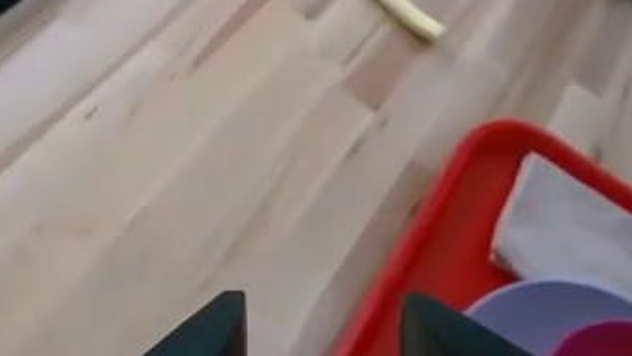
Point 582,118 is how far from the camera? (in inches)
23.0 inches

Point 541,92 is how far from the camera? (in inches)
23.1 inches

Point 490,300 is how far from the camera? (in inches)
16.3 inches

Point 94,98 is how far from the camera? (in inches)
17.5 inches

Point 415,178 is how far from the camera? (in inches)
19.4 inches

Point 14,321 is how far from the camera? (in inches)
13.9 inches

